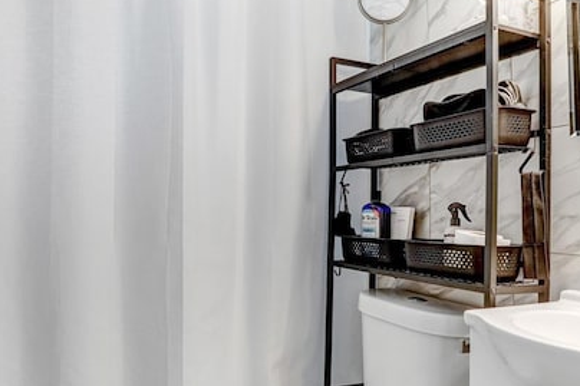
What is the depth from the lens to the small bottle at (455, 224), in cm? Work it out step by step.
Edges: (458, 202), (452, 241)
Physical span across the line of sight ≈ 11.0 cm
Span in pixels = √((458 - 452)² + (241 - 202)²) = 39 px
Focal length ≈ 490 px
Depth = focal length · physical span / span in pixels = 490 · 11.0 / 39 = 138.2 cm
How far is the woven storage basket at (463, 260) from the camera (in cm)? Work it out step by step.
Edges: (404, 256), (522, 264)
Physical span across the line of sight ≈ 29.0 cm
Span in pixels = √((522 - 404)² + (264 - 256)²) = 118 px
Depth = focal length · physical span / span in pixels = 490 · 29.0 / 118 = 120.4 cm
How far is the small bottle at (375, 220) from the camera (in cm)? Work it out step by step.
Edges: (375, 201), (375, 238)
Physical span across the line of sight ≈ 12.2 cm
Span in pixels = 238 - 201 = 37 px
Depth = focal length · physical span / span in pixels = 490 · 12.2 / 37 = 161.6 cm
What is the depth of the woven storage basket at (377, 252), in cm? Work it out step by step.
Edges: (342, 249), (404, 255)
Physical span across the line of sight ≈ 19.6 cm
Span in pixels = √((404 - 342)² + (255 - 249)²) = 62 px
Depth = focal length · physical span / span in pixels = 490 · 19.6 / 62 = 154.9 cm
